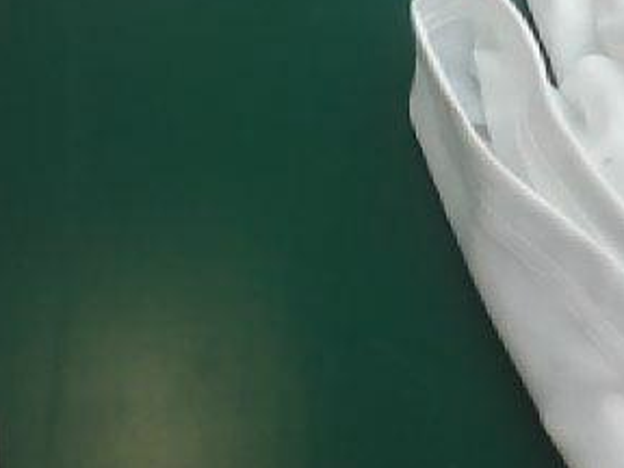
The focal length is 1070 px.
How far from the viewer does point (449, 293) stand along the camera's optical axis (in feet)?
1.061

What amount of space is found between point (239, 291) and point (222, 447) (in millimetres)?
49

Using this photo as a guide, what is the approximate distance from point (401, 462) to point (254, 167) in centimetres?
10.2

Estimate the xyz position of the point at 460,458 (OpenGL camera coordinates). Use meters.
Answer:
(0.044, -0.066, -0.319)

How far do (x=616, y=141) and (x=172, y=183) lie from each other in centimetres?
13.9

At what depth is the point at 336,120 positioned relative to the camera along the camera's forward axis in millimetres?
335

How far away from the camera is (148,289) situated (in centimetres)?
34.5

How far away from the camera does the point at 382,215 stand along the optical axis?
32.9 cm

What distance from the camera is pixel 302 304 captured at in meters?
0.333

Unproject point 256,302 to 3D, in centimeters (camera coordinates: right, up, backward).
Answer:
(-1.7, -2.1, -33.7)

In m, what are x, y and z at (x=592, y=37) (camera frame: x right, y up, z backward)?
(0.081, 0.057, -0.307)

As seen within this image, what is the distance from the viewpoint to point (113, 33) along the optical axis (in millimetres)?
354

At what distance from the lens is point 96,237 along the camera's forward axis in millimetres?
351

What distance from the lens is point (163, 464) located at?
1.115 feet

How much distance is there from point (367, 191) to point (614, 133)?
7.7 centimetres

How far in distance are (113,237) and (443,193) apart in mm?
110

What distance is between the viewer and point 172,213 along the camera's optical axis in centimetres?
34.5

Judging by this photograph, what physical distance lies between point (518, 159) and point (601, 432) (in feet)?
0.248
